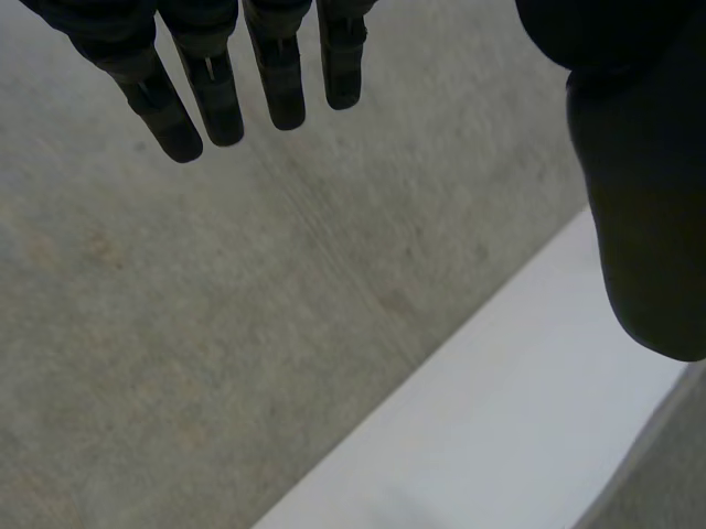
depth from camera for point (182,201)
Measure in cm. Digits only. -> 58
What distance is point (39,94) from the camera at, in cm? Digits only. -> 53
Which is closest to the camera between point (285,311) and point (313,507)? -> point (313,507)
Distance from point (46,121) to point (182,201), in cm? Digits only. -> 18
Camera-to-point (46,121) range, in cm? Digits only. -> 53
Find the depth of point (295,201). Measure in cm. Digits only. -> 63
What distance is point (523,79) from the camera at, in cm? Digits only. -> 80
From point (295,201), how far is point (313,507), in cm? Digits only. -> 40
